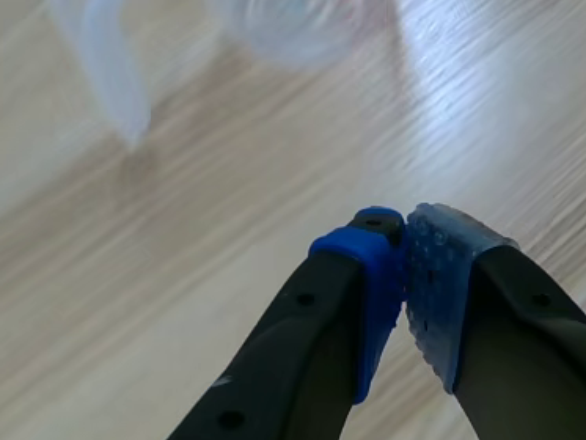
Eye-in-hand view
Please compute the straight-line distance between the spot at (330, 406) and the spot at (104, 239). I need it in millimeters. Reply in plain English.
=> From the spot at (330, 406) to the spot at (104, 239) it is 178 mm.
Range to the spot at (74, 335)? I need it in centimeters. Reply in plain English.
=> From where the picture was taken, the spot at (74, 335) is about 24.1 cm away.
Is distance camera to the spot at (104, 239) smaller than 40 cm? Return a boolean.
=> true
